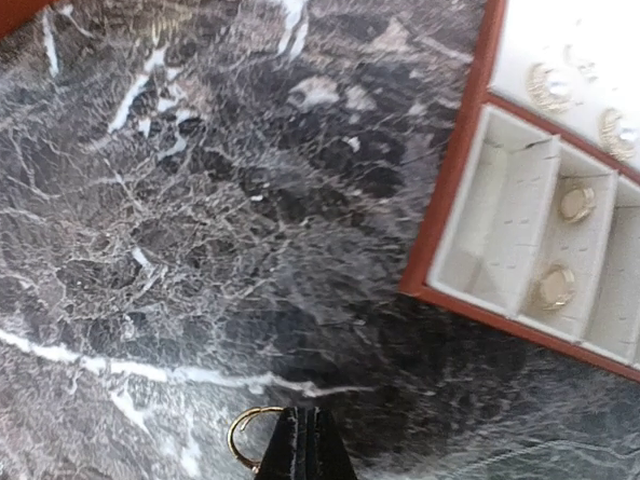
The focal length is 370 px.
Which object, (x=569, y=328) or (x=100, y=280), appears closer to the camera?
(x=569, y=328)

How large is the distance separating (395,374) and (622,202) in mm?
98

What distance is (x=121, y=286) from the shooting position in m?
0.117

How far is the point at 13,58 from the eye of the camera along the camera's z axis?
13.2cm

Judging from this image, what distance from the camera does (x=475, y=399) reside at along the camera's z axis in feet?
0.349

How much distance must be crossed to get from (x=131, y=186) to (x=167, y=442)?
3.68 inches

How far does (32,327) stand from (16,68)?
0.132 m

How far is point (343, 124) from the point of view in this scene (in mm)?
117

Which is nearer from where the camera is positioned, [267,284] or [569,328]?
[569,328]

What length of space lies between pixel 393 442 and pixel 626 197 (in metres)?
0.112

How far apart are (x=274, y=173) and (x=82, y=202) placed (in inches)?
3.01

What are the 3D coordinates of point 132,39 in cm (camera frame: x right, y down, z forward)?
(-7.9, -8.5, 12.6)

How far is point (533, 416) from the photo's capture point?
0.104 meters

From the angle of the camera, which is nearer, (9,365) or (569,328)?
(569,328)

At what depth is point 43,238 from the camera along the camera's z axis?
12.1cm

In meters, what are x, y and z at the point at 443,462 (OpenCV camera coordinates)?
(0.042, 0.075, 0.105)

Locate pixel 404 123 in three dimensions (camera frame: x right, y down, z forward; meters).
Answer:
(0.028, -0.038, 0.116)

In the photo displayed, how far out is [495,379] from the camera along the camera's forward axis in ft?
0.349

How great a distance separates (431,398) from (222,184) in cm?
9.7

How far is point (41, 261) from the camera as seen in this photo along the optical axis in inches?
4.72

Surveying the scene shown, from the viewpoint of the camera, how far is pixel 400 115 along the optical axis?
11.6 centimetres
